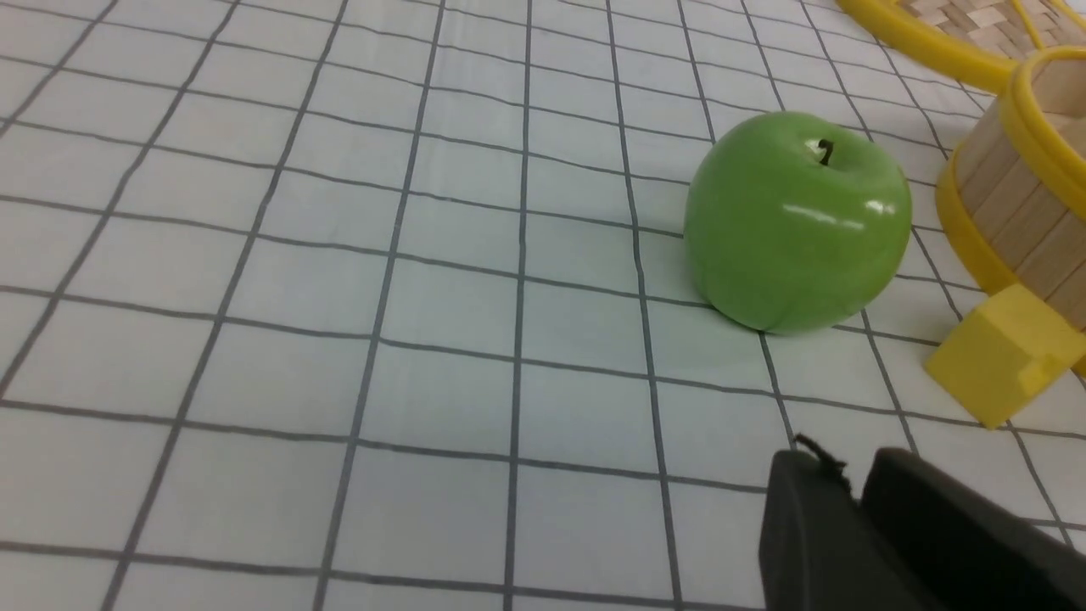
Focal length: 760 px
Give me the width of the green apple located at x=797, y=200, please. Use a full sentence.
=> The physical width of the green apple located at x=797, y=200 comes out to 0.077 m.
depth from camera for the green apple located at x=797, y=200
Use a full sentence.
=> Measured from the camera, the green apple located at x=797, y=200 is 0.253 m away.
